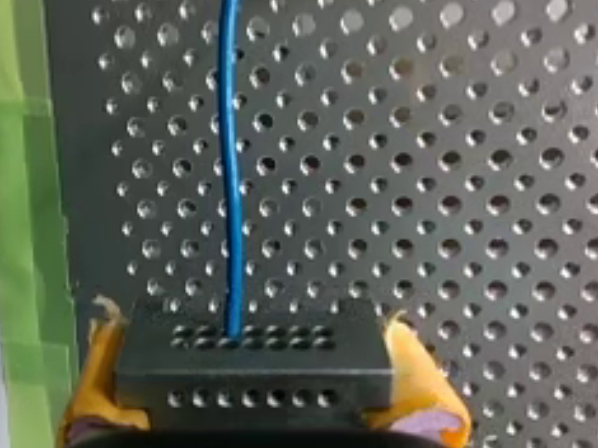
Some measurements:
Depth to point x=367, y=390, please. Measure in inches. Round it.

Looks like 5 inches.

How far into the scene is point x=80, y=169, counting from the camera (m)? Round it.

I'd say 0.36 meters.

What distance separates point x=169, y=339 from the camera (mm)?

Around 127 millimeters.

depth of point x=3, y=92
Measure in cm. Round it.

About 35 centimeters.

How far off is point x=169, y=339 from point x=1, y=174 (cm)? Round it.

That's roughly 27 centimeters.

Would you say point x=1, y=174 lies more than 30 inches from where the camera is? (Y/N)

N.

